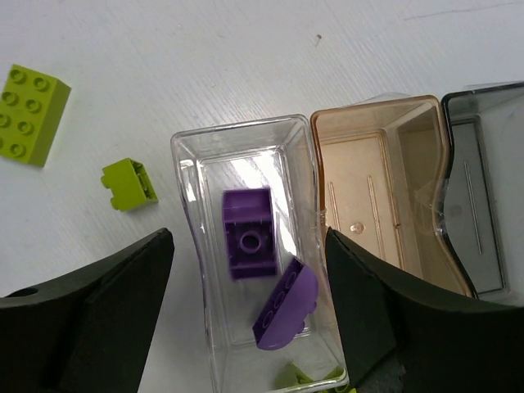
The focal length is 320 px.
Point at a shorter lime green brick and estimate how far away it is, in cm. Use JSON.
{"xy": [126, 178], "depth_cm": 21.1}
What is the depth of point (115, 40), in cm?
24.3
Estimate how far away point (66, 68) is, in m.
0.240
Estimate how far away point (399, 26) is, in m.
0.259
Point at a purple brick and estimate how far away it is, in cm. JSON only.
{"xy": [281, 321], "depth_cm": 21.2}
